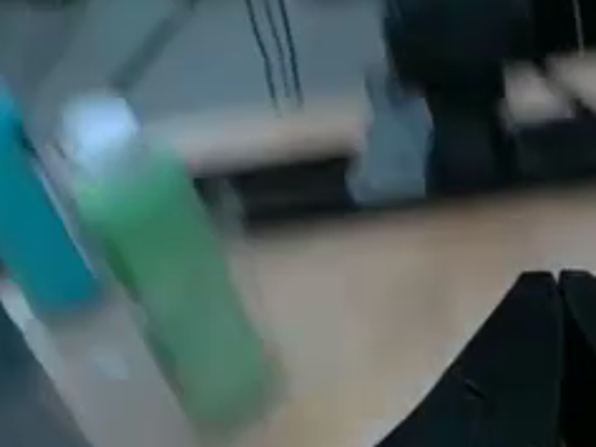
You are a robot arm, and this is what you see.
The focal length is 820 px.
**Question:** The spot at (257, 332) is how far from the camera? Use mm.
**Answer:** 427 mm

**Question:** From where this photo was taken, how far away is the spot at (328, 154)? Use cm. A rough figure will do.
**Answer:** 59 cm

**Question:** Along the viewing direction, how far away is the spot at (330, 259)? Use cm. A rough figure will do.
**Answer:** 52 cm

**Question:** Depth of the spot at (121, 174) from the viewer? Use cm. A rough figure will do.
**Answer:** 36 cm

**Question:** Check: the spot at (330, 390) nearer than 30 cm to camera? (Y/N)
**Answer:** N

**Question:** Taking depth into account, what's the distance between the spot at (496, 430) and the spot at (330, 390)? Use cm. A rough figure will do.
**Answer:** 37 cm

